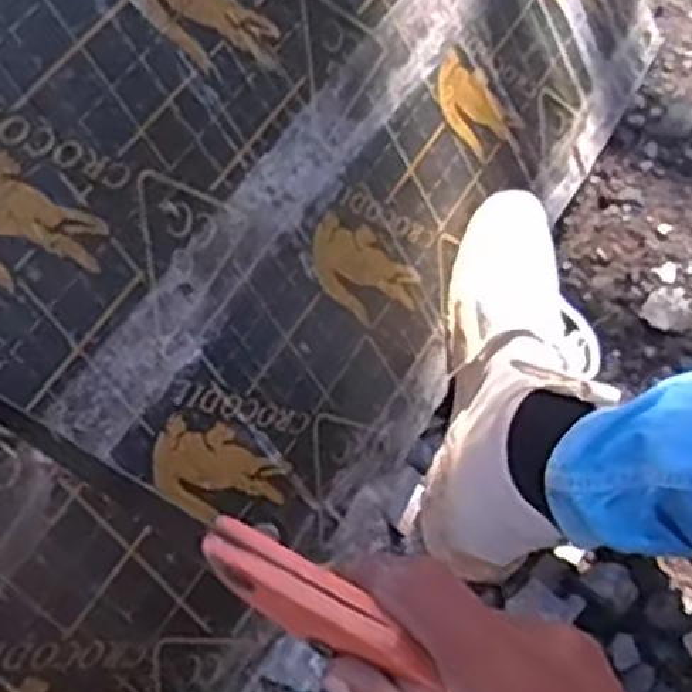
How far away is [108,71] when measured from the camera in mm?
531

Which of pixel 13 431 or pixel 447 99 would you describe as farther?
pixel 447 99

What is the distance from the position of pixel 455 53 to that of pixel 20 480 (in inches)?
17.12

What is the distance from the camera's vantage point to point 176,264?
1.852 feet

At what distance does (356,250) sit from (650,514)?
0.250m

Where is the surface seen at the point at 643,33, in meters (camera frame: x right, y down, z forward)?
(0.275, -0.288, 0.968)

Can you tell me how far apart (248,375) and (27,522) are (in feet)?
0.521

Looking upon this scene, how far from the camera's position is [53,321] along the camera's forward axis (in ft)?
1.673

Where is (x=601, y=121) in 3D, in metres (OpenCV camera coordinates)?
(0.221, -0.193, 0.899)

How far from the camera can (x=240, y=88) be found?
597 mm

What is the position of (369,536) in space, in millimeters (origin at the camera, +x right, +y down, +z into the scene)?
(17, 141, 757)

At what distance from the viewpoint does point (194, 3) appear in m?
0.572

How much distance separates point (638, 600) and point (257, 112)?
0.431 metres

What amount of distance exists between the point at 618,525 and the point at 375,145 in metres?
0.292

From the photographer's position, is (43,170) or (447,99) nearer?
(43,170)

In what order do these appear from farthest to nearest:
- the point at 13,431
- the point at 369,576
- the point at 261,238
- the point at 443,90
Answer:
1. the point at 443,90
2. the point at 261,238
3. the point at 13,431
4. the point at 369,576

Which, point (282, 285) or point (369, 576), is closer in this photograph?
point (369, 576)

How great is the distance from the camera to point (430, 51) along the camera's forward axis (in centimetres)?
72.7

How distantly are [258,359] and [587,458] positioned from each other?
219 millimetres

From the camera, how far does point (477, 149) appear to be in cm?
77.0

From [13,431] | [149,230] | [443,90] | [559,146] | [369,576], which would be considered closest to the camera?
[369,576]

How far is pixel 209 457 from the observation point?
592mm

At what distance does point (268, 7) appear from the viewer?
60.8cm
